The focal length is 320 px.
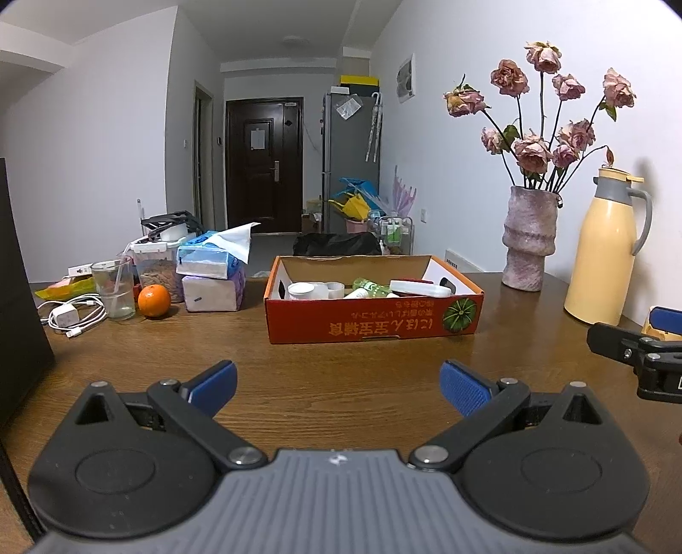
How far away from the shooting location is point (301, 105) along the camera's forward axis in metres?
4.164

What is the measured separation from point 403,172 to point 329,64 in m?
2.807

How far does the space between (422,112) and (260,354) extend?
1.992 meters

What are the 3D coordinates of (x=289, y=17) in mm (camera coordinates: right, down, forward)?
(-530, -2796, 2439)

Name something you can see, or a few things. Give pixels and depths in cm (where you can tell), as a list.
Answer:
- wooden table (342, 370): 38.9 cm
- dark panel (17, 298)
- charger cable (73, 318)
- orange cardboard box (376, 323): 44.6 cm
- glass (112, 289)
- green bottle (367, 284): 59.4 cm

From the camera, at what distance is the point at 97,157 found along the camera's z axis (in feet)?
6.870

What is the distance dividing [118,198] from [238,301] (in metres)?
2.608

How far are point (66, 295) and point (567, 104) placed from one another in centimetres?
142.9

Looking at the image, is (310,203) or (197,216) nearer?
(197,216)

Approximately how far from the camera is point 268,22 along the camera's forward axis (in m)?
2.515

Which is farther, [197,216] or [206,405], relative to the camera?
[197,216]

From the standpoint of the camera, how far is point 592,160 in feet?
2.081

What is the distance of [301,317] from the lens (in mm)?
431

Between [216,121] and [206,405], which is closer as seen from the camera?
[206,405]

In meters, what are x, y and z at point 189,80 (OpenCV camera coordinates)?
(-1.566, -2.132, 2.559)

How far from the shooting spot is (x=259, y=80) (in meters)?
3.918

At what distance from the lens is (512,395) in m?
0.083

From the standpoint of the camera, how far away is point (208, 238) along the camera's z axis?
522 mm
